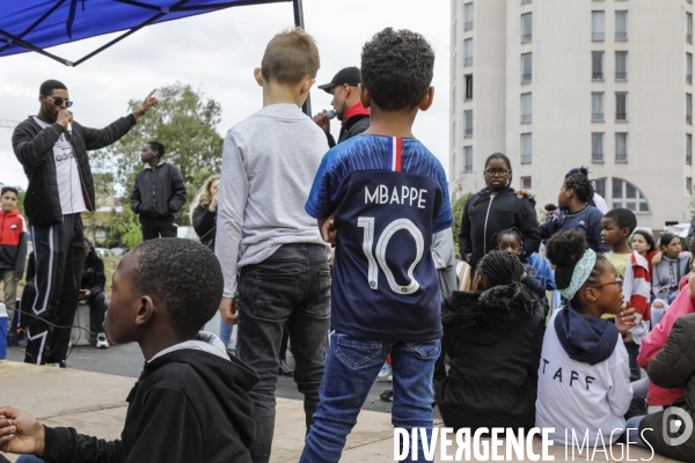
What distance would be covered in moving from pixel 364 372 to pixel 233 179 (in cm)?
106

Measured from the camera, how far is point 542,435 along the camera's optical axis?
16.0 ft

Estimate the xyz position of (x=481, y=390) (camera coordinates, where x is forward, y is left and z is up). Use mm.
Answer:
(5043, -818, -973)

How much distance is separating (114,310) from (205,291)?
0.86ft

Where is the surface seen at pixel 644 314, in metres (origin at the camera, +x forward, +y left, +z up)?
(6.84, -2.46, -0.69)

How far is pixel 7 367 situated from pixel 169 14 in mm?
3174

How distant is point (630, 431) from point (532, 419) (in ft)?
1.87

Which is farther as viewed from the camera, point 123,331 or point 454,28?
point 454,28

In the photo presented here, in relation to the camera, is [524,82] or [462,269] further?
[524,82]

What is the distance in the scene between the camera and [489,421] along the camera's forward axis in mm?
5016

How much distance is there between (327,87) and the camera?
15.0ft

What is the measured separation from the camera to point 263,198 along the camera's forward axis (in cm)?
360

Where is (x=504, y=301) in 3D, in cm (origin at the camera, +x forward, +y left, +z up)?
(496, -94, -42)

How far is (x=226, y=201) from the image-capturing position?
11.7 feet

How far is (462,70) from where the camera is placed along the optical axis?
6662cm

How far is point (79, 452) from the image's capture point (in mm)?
2270

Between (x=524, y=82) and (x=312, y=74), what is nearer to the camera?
(x=312, y=74)

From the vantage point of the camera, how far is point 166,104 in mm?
46000

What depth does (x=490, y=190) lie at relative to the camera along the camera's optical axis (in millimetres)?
7434

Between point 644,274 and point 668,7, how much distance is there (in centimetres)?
5778

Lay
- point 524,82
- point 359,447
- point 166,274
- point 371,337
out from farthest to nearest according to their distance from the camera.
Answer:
1. point 524,82
2. point 359,447
3. point 371,337
4. point 166,274

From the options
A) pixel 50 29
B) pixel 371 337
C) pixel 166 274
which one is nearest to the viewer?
pixel 166 274

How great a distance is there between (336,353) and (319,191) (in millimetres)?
613
